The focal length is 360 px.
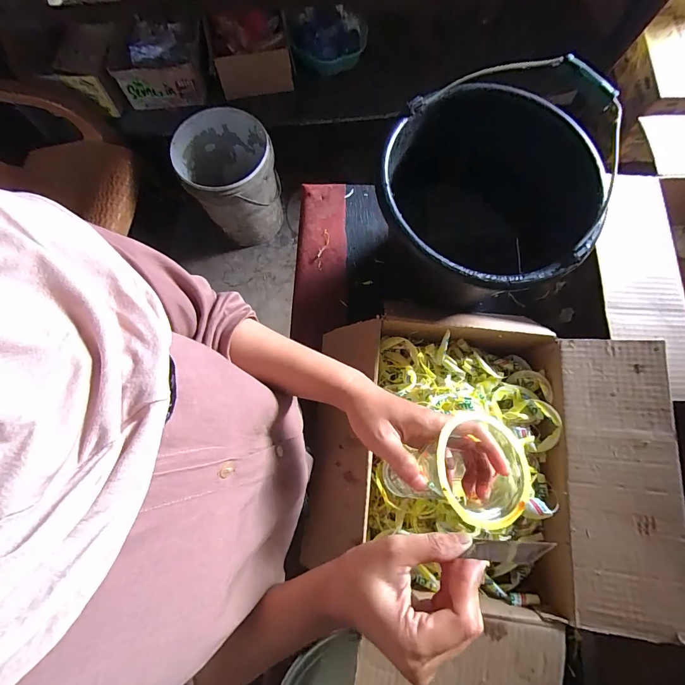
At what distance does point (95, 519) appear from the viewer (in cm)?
17.1

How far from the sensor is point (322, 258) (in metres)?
0.64

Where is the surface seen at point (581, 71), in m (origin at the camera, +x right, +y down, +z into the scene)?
(0.280, -0.318, 0.418)

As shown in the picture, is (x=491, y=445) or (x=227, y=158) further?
(x=227, y=158)

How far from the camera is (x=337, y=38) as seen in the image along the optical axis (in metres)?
1.08

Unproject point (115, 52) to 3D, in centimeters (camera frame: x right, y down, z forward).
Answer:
(-65.8, -84.1, 103.1)

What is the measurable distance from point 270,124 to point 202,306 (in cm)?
119.6

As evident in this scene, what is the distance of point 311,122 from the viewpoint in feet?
4.13

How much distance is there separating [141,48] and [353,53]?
2.114ft

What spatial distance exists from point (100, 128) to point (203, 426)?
1.35m

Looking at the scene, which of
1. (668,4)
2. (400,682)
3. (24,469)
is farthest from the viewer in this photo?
(668,4)

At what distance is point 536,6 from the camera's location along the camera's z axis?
111.0 cm

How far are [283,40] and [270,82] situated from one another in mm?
123

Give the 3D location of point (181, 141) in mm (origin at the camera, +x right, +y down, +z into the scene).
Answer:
(-496, -618, 1098)

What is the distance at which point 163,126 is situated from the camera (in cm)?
117.2

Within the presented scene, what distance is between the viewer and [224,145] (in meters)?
1.21

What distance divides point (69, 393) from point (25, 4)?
4.444 ft

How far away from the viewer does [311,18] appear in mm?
1019

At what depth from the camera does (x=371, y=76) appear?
3.781ft

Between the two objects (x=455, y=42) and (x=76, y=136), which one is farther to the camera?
(x=455, y=42)

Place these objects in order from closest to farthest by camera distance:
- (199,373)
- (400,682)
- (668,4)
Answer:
(199,373) → (400,682) → (668,4)

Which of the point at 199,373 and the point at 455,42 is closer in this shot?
the point at 199,373

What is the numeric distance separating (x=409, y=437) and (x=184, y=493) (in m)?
0.16
